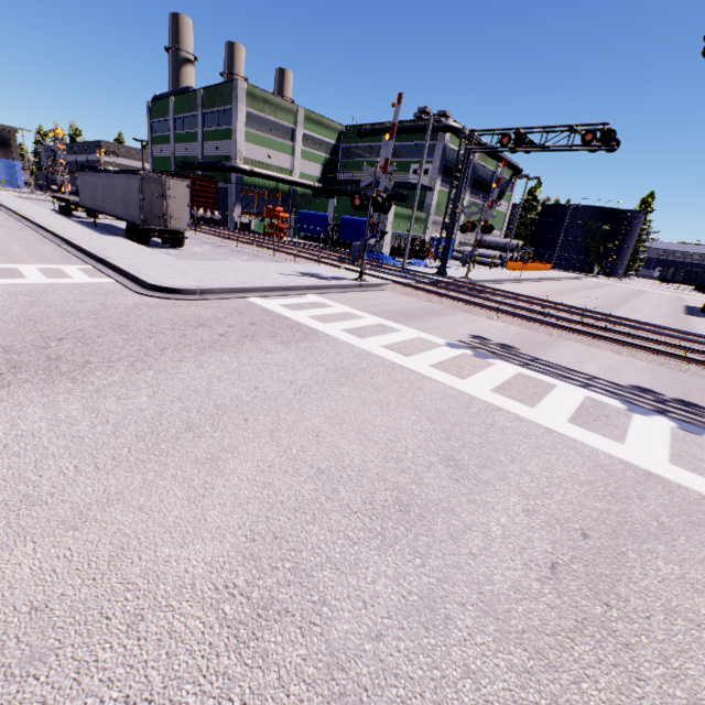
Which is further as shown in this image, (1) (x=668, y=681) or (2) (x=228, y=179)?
(2) (x=228, y=179)

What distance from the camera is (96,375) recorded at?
17.7ft

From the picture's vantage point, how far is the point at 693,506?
4.41 meters

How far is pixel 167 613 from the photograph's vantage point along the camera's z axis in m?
2.44

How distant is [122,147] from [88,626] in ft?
297

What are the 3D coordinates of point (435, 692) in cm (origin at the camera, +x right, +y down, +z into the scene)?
(53, 215, 223)

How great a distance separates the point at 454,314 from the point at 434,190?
32880mm

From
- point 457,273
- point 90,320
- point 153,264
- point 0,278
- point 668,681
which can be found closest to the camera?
point 668,681

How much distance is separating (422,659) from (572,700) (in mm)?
978

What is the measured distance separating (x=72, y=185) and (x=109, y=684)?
303 feet

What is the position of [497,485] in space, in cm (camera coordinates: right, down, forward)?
(175, 160, 426)

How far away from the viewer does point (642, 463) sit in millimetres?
5215

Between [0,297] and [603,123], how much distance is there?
24271mm

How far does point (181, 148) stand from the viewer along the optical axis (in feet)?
155

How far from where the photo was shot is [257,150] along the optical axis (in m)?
40.7

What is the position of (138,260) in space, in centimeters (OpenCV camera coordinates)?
(-827, -355, 1360)

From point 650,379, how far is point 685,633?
8374mm

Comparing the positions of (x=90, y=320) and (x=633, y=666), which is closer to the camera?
(x=633, y=666)

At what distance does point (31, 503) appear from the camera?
3.11 m

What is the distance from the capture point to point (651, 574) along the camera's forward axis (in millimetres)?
3332

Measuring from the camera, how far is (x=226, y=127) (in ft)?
130

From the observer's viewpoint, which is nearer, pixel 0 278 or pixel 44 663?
pixel 44 663

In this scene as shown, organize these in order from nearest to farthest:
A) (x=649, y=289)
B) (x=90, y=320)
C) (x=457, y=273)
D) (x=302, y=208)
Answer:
(x=90, y=320) → (x=457, y=273) → (x=302, y=208) → (x=649, y=289)
